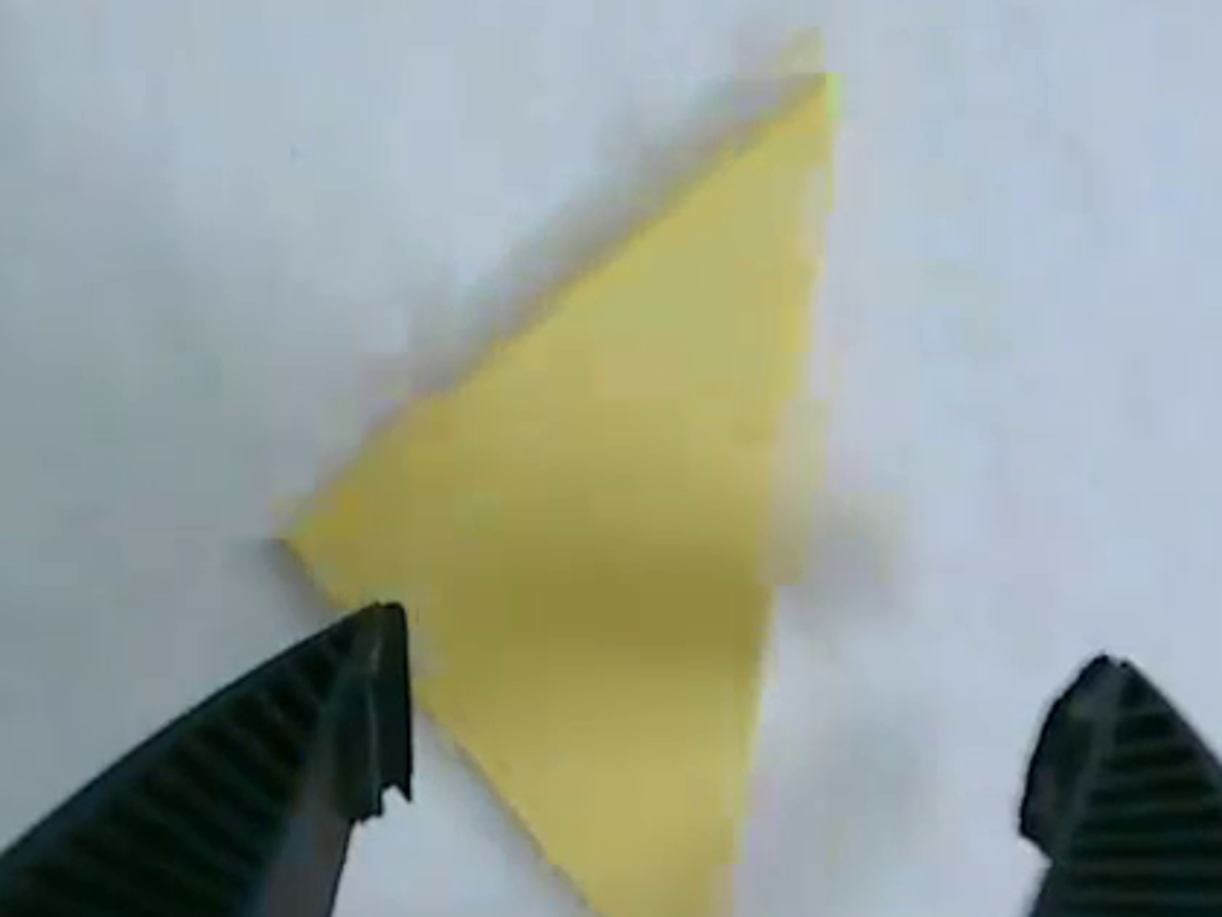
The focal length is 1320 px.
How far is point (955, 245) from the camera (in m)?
0.142
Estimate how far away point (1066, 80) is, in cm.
13.8
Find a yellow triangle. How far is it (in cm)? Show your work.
Location: (560, 516)
Opposite edges: (321, 495), (762, 554)
Apparent span = √((762 - 321)² + (554 - 495)²) = 445 px
Real span ≈ 5.0 cm
Distance from the camera = focal length × real span / apparent span = 1320 × 5.0 / 445 = 14.8 cm
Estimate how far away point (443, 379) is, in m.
0.146
